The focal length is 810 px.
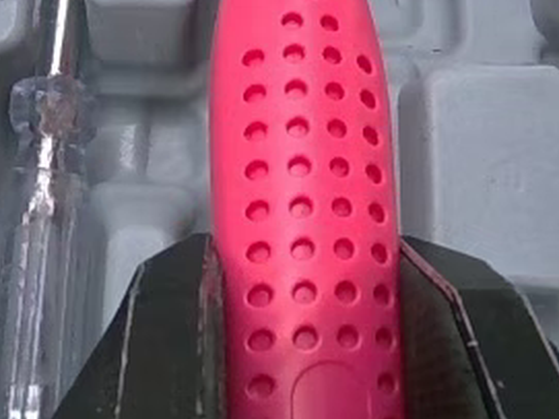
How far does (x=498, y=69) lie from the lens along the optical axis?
108 mm

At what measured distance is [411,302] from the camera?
8.4 centimetres

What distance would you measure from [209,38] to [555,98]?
0.162 feet

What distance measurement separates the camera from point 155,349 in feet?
0.23

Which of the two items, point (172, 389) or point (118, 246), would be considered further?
point (118, 246)

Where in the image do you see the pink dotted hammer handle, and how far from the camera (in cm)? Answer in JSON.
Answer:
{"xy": [300, 248], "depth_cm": 8.8}

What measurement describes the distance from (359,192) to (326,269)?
11 millimetres

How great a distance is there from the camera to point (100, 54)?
118 millimetres

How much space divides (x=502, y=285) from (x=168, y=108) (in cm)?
6.0

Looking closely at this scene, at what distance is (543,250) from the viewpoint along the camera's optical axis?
0.10 metres

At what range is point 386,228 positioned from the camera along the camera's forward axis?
3.60 inches

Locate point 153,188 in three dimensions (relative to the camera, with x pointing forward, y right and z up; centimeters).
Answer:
(11.4, -1.8, 0.3)

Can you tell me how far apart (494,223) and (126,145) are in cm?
5.2

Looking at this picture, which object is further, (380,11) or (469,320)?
(380,11)

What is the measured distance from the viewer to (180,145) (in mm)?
119

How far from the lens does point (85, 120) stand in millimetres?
110

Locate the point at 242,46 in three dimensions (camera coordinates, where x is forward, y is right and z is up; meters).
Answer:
(0.099, -0.005, 0.020)
